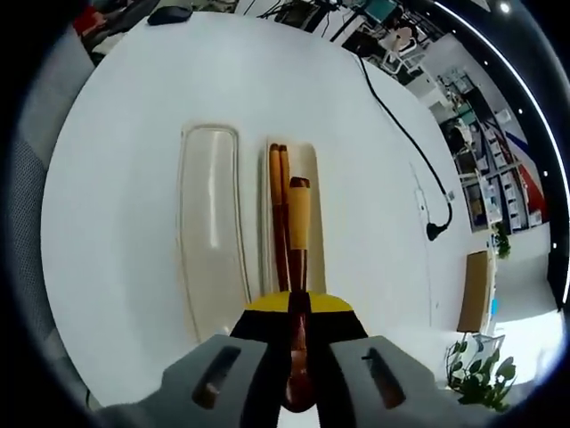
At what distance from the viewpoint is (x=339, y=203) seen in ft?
0.70

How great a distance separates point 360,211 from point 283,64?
0.849 ft

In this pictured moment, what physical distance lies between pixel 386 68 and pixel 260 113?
2.49 m

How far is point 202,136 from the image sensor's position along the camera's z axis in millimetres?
158

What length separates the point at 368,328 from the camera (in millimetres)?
190

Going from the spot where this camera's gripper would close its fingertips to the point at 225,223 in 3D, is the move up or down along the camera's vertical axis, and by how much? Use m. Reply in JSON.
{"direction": "up", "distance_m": 0.043}

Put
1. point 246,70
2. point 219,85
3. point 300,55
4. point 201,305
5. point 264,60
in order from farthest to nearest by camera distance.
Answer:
point 300,55, point 264,60, point 246,70, point 219,85, point 201,305

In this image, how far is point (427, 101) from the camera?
2.35 meters

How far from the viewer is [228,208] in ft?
0.51

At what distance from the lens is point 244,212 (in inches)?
6.33

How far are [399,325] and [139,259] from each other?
0.34 m

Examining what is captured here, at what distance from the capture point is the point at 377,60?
160.3 cm

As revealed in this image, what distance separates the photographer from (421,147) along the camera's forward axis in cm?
41.1

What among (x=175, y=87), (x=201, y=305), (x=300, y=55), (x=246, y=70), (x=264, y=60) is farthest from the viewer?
(x=300, y=55)

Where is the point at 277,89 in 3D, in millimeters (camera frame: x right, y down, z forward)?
(-22, -161, 218)

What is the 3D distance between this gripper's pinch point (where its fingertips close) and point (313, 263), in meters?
0.04

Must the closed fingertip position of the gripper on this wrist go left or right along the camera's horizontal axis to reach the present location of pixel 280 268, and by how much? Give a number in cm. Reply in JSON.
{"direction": "left", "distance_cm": 2.3}

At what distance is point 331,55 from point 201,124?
1.229 feet

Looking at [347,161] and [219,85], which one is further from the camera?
[347,161]

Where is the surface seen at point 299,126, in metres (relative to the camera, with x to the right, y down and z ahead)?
(0.007, -0.102, 0.217)

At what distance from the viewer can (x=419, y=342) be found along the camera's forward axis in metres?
0.24

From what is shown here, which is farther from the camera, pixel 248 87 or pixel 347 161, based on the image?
pixel 347 161

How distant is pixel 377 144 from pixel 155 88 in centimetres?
34.1

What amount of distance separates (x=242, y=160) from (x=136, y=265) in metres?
0.14

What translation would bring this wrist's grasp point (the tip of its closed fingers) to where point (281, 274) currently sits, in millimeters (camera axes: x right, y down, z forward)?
(-21, -1, 24)

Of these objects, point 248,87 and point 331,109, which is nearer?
point 248,87

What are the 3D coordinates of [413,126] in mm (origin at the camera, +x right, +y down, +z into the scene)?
(349, -242, 432)
